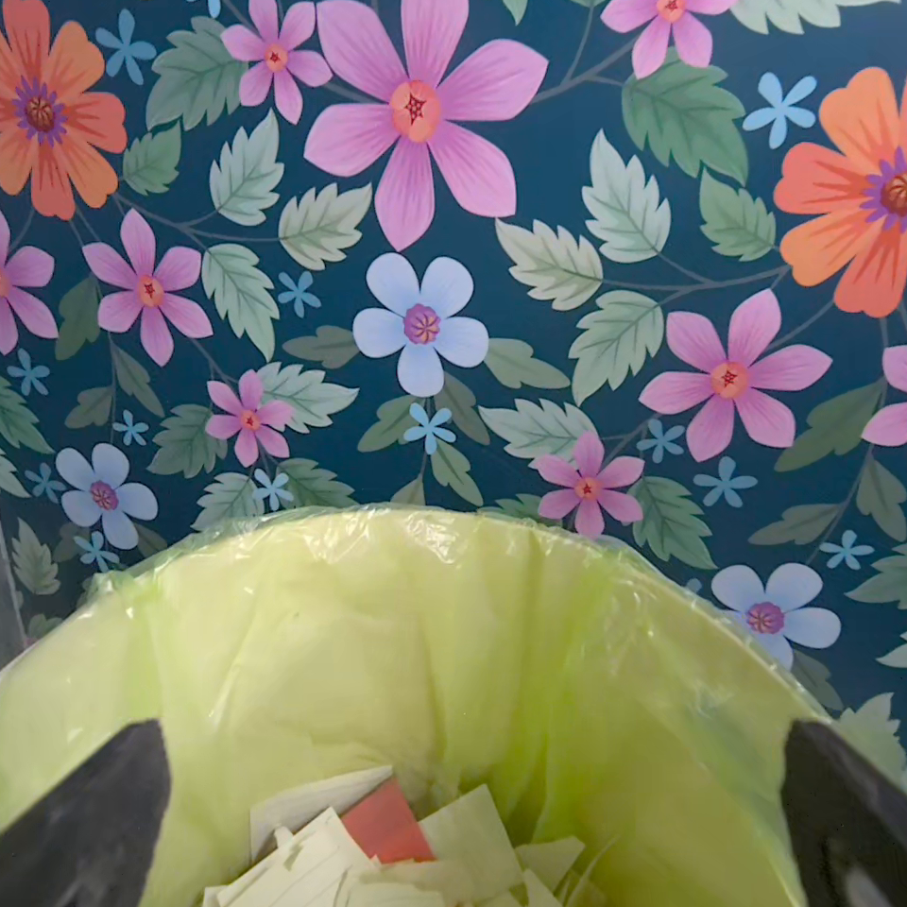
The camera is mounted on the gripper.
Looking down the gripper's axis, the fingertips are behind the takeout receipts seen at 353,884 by 0.092 m.
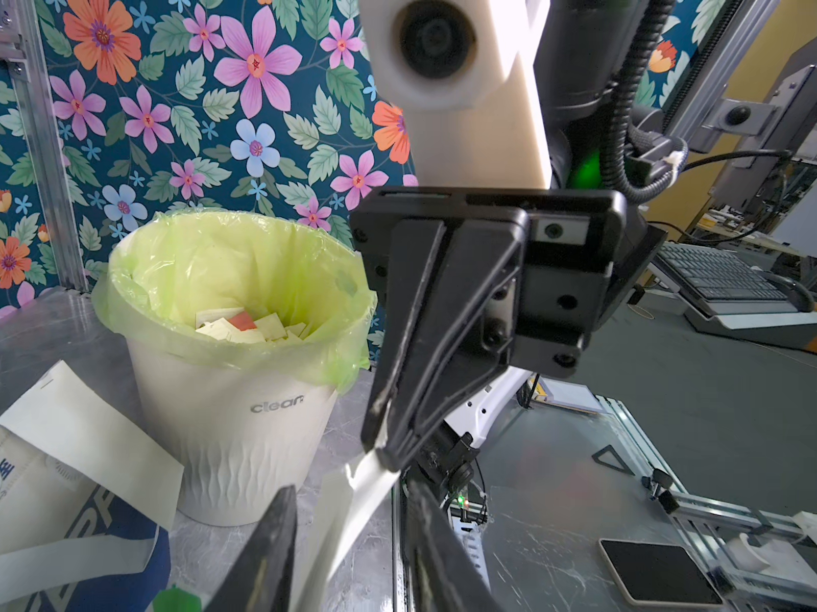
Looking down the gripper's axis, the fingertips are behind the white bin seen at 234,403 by 0.171 m.
